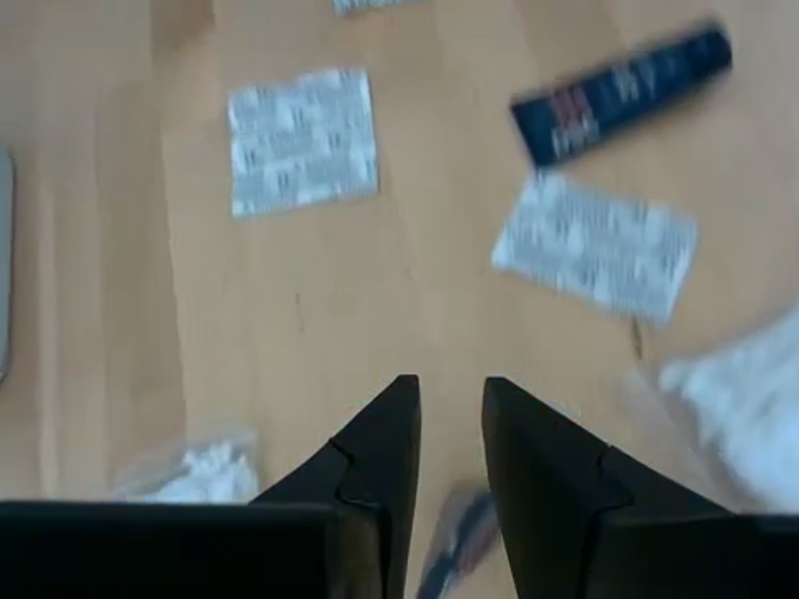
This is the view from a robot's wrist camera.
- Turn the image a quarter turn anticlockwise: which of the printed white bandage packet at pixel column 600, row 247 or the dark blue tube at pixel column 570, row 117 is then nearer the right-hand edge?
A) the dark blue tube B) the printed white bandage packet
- B) the printed white bandage packet
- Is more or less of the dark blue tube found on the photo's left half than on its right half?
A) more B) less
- B) less
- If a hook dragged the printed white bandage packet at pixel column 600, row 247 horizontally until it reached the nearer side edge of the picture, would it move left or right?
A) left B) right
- B) right
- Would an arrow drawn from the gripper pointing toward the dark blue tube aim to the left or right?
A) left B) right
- B) right
